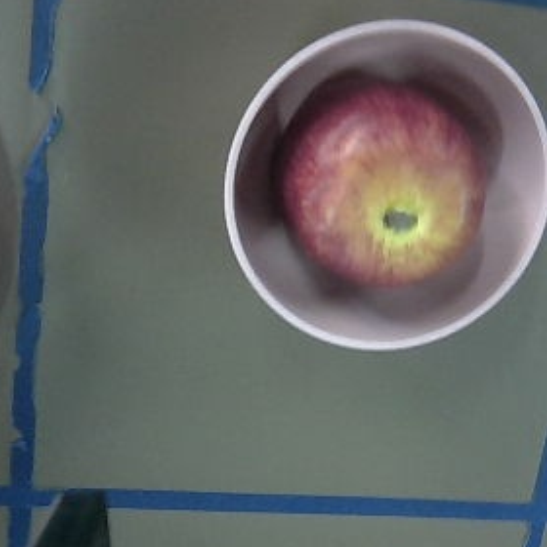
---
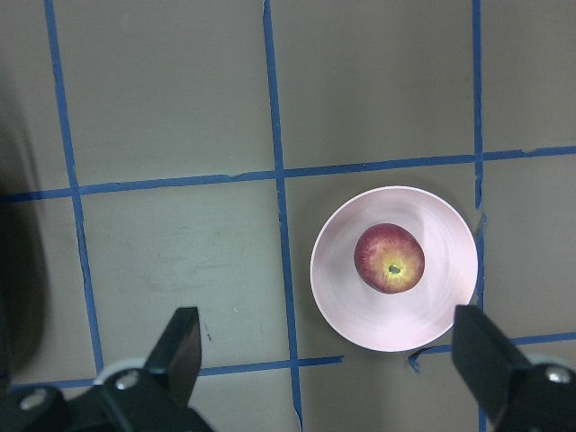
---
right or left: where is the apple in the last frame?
Right

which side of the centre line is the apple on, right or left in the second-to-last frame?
Right

